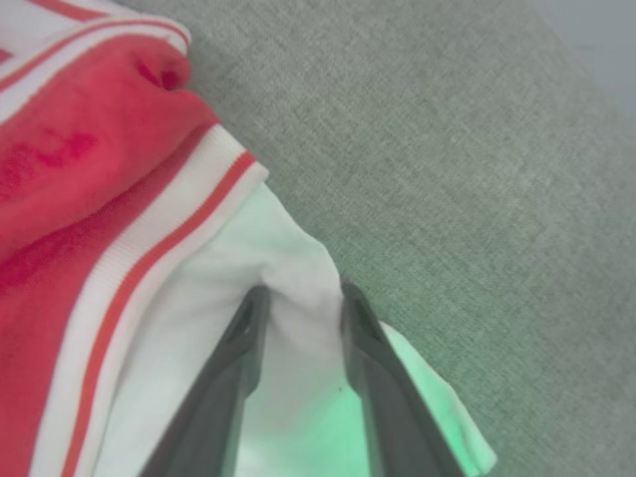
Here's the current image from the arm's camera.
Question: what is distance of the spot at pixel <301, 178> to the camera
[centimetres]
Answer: 11.2 centimetres.

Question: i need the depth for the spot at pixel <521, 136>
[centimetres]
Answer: 12.9 centimetres.

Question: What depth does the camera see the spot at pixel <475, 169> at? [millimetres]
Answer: 125 millimetres.

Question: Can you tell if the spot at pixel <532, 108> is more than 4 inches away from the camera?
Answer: Yep.

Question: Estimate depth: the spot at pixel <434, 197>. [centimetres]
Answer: 12.2 centimetres.

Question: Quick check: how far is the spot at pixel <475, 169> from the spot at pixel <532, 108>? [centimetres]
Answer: 3.7 centimetres.

